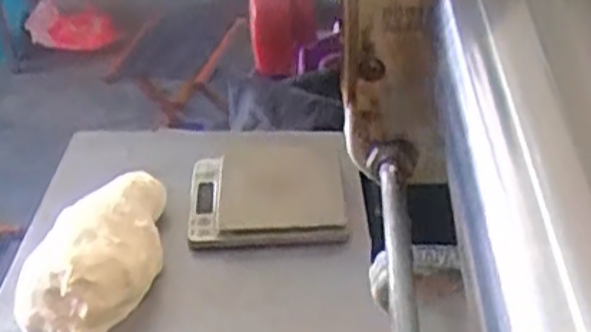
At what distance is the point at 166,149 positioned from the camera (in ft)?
2.443

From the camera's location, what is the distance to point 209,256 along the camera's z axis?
0.645 metres

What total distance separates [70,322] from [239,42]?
1167 millimetres

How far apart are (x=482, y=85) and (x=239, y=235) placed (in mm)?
411

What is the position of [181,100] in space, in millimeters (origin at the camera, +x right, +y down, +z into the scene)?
(-266, -151, 1910)

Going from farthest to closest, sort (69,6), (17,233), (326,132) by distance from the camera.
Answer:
(69,6) > (17,233) > (326,132)

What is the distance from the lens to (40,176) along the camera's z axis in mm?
1712

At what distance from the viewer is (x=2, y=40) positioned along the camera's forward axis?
2125 millimetres

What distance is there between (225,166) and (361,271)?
6.15 inches

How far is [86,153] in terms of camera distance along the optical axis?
75.6 cm

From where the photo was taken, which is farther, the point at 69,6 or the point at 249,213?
the point at 69,6

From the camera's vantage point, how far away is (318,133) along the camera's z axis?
73.9 cm

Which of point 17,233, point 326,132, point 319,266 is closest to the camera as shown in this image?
point 319,266

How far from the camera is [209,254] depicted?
2.111 ft

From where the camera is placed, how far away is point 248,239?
2.106ft

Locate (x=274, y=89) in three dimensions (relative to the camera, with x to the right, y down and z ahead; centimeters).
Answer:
(-2.2, -7.7, 83.1)

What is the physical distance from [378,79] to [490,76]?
5.8 cm

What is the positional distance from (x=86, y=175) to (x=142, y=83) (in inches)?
53.24

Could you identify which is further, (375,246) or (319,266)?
(319,266)

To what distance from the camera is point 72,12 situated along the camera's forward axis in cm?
247.7

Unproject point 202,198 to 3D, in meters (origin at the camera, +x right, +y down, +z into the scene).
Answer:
(-0.075, 0.026, 0.663)

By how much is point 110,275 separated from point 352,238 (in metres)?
0.183

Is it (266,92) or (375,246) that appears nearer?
(375,246)
